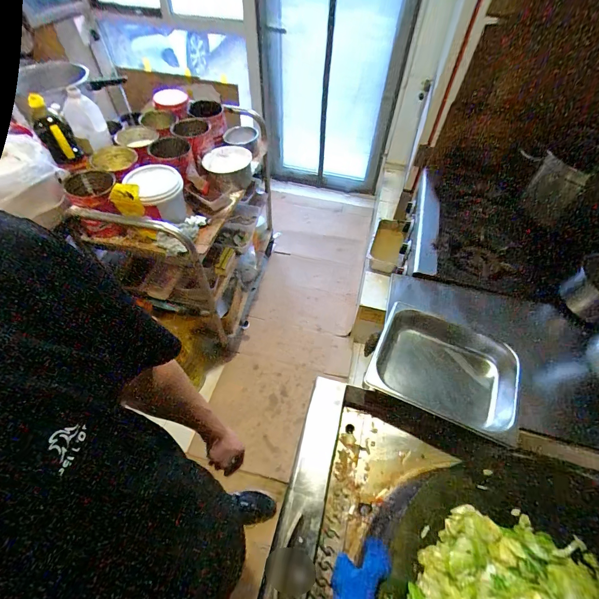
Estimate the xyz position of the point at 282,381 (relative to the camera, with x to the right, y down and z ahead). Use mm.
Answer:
(-83, 392, 1562)

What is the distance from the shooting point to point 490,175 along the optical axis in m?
1.04

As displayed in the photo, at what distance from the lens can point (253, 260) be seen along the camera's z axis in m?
1.61

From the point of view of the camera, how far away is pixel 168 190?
1.04m

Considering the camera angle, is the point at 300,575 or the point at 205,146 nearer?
the point at 300,575

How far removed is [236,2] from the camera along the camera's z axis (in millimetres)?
1425

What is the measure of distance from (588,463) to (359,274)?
121.5 centimetres

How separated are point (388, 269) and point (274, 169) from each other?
855mm

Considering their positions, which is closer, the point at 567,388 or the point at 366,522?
the point at 366,522

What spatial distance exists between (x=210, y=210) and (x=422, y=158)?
820 mm

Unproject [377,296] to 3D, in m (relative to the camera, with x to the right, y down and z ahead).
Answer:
(0.388, -0.014, 1.617)

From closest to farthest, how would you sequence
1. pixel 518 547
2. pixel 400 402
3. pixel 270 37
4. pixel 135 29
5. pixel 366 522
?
1. pixel 518 547
2. pixel 366 522
3. pixel 400 402
4. pixel 270 37
5. pixel 135 29

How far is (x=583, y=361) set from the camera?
2.640 feet

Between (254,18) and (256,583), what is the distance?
2.32 metres

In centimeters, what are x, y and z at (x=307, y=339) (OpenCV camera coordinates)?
(4.3, 21.3, 172.8)

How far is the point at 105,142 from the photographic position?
1.02 meters

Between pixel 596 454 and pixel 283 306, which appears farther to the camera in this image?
pixel 283 306

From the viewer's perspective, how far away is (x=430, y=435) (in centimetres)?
75.6

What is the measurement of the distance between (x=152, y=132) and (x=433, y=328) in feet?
3.54

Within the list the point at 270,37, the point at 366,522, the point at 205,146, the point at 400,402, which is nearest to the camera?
the point at 366,522

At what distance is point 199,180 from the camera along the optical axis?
1141mm

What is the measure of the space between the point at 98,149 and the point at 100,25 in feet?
3.18

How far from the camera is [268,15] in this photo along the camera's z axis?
1237mm
